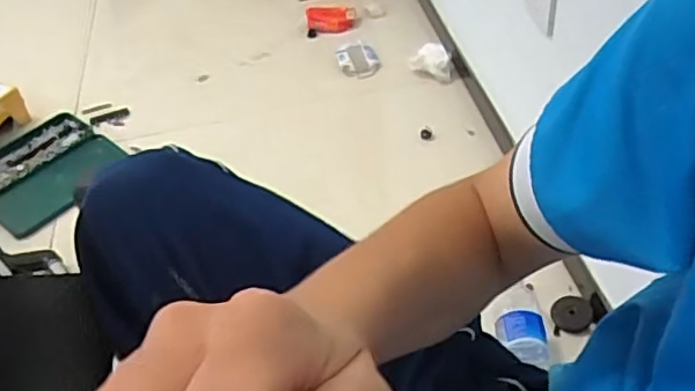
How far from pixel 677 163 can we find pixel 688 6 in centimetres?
6.4

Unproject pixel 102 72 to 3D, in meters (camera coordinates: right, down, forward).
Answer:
(-0.521, -0.262, 1.448)

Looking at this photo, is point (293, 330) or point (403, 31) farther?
point (403, 31)

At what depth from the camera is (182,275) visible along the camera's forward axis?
1.432ft

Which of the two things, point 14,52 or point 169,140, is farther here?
point 14,52

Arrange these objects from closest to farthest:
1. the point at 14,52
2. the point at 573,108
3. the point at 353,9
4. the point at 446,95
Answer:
1. the point at 573,108
2. the point at 446,95
3. the point at 353,9
4. the point at 14,52

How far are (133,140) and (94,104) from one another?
0.531 feet

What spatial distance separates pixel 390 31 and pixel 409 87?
10.01 inches

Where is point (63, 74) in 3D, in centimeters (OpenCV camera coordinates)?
(-75.2, -32.0, 180.2)

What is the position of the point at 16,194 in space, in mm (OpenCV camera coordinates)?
(-585, -1, 1206)

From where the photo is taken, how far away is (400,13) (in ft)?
5.133

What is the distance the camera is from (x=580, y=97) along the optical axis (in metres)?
0.336

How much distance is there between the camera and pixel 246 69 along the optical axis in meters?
1.456

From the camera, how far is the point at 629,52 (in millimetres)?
305

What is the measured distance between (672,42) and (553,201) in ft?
0.309

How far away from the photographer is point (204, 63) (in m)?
1.452

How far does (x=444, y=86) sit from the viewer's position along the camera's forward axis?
1.331 metres

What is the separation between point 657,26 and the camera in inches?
11.35

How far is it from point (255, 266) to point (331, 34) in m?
1.141

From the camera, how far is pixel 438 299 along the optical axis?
33.9 cm

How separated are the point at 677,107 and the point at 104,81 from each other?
53.56 inches

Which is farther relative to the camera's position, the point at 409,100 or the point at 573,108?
the point at 409,100

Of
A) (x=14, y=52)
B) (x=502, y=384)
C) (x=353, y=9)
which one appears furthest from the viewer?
(x=14, y=52)
